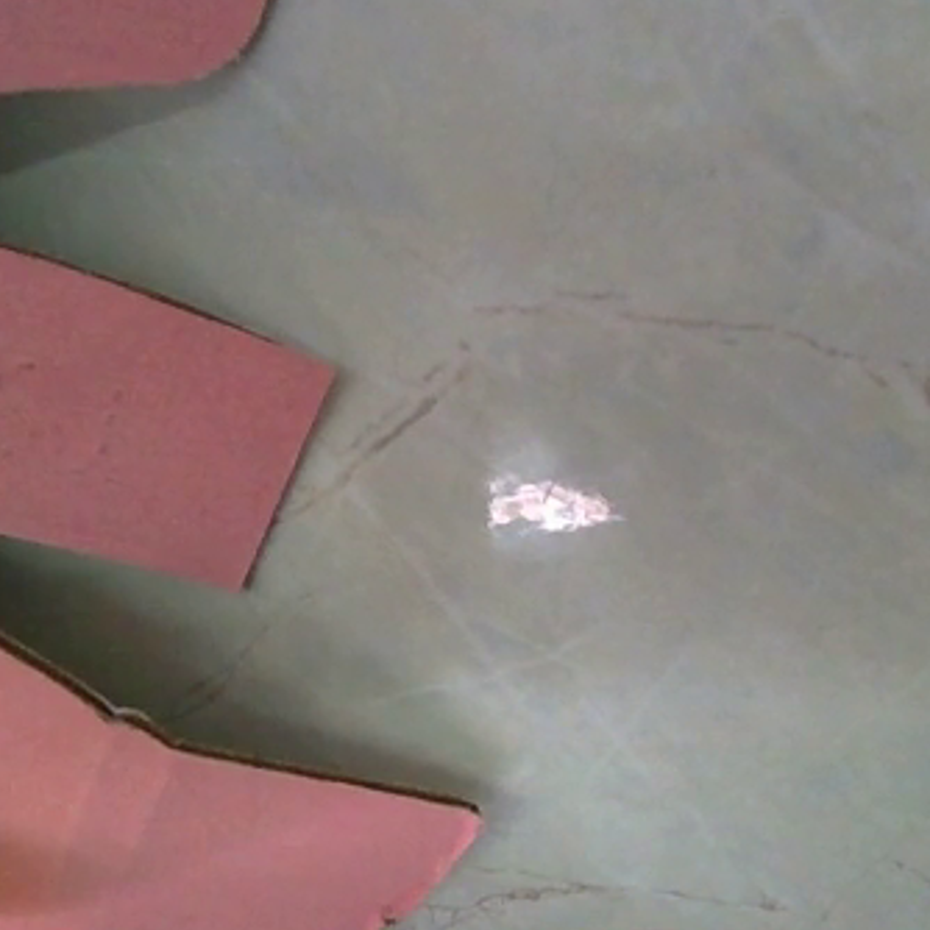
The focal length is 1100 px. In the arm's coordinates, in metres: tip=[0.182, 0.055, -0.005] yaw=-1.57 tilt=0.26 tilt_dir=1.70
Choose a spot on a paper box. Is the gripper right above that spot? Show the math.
Paper box: at (176, 906)
Spot straight below the gripper: (500, 876)
Offset right in the image ≈ -0.026 m
Offset up in the image ≈ 0.000 m
Image right, in the arm's axes = (cos(yaw), sin(yaw)) = (cos(-1.57), sin(-1.57)) = (0.001, -1.000)
Image up, in the arm's axes = (-sin(yaw), cos(yaw)) = (1.000, 0.001)
Move = offset right * image right + offset up * image up = -0.026 * (0.001, -1.000) + 0.000 * (1.000, 0.001) = (0.000, 0.026) m
Goal = tip + move = (0.182, 0.055) + (0.000, 0.026) = (0.182, 0.081) m
Distance to move = sqrt(0.000^2 + 0.026^2) = 0.026 m
Lined up (within 0.02 m)? 0.026 >= 0.02, so no
